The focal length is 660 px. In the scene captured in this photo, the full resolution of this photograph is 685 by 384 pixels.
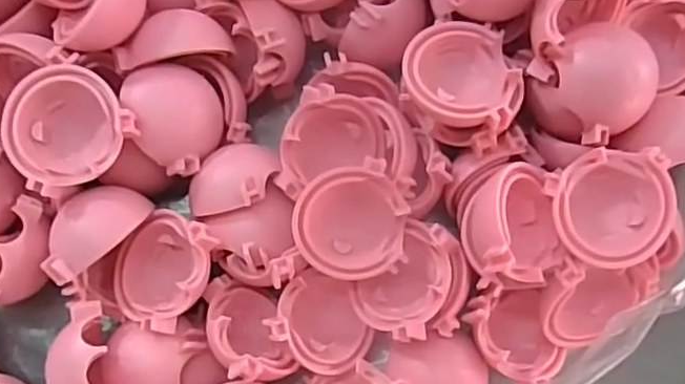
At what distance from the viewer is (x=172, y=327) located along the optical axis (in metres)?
0.170

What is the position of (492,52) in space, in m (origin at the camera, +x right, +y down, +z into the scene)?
(0.040, -0.037, 0.177)

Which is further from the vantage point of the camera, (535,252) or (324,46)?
(324,46)

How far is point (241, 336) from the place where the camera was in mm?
184

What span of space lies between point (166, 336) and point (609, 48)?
0.438 ft

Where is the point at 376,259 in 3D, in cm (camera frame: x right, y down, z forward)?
(0.9, 1.8, 17.3)

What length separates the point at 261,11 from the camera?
18.3cm

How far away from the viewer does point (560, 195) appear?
0.163 meters

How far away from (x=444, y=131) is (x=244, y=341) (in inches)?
3.17

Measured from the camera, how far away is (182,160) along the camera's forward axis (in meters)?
0.177

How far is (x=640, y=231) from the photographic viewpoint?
0.544ft

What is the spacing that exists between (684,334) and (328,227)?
0.370 feet

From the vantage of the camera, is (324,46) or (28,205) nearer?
(28,205)

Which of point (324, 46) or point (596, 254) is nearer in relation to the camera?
point (596, 254)

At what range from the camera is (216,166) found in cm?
17.8

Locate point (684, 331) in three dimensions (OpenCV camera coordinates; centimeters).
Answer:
(10.2, 4.2, 19.4)

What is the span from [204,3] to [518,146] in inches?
3.77

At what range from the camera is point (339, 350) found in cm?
18.2

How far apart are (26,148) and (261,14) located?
7.0 cm

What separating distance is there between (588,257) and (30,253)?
0.469 ft

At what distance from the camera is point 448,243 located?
17.0cm
